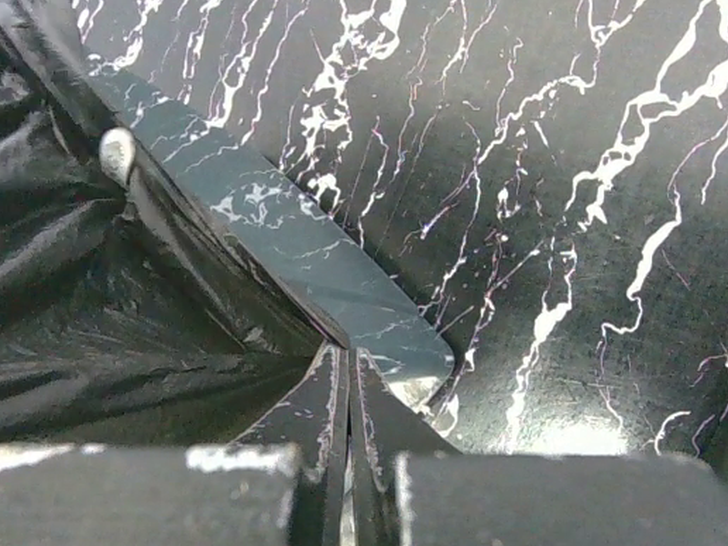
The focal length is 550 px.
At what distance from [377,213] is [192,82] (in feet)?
0.78

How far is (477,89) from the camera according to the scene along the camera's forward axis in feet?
1.23

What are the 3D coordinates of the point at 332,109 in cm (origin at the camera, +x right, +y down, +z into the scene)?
(-2.5, -12.6, 42.8)

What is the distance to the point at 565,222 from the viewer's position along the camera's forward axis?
33.6cm

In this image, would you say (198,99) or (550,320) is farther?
(198,99)

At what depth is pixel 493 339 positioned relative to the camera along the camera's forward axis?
34.8cm

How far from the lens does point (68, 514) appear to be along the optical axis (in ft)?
0.10

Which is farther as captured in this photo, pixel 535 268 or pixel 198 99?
pixel 198 99

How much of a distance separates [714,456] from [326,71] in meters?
0.36

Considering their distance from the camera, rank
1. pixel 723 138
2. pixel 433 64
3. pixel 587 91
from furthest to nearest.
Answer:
pixel 433 64 > pixel 587 91 > pixel 723 138

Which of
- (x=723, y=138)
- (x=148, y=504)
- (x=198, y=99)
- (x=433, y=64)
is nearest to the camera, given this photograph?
(x=148, y=504)

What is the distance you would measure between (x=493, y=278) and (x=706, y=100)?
153mm

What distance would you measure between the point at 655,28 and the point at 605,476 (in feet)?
1.20

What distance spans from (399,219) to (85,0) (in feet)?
1.55

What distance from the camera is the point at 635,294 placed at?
313mm

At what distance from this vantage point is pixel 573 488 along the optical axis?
3.3 cm

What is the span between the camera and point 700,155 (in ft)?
1.01

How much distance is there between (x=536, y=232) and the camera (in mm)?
343

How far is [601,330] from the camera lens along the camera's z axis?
31.9cm

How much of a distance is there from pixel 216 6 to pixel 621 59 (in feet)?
1.16

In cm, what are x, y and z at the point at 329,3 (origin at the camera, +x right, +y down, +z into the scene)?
(-2.8, -21.4, 44.2)

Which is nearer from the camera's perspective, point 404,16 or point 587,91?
point 587,91

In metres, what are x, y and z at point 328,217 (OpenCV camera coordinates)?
(-0.027, -0.041, 0.411)
